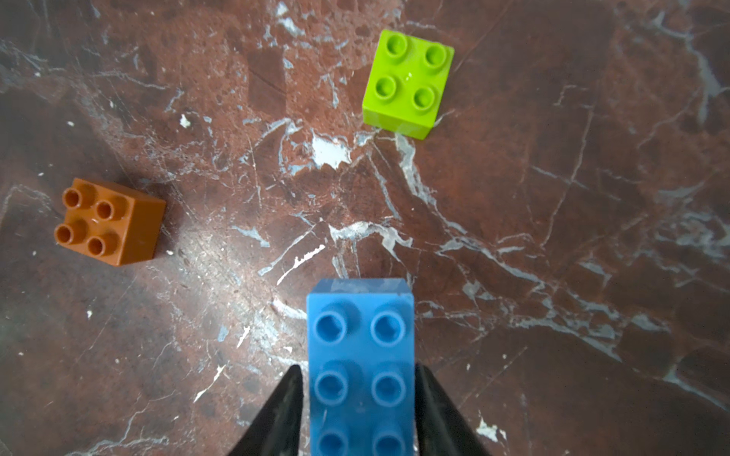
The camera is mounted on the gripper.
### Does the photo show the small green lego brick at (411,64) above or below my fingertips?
above

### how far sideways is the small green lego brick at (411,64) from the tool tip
right 2.2 cm

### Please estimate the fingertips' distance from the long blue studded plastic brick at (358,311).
3.4 cm

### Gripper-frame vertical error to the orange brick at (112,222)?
up 3.7 cm

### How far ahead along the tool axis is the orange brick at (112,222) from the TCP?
4.6 cm

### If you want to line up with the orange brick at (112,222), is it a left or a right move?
left

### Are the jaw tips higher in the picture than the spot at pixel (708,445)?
yep

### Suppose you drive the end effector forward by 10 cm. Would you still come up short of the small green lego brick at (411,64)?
nope

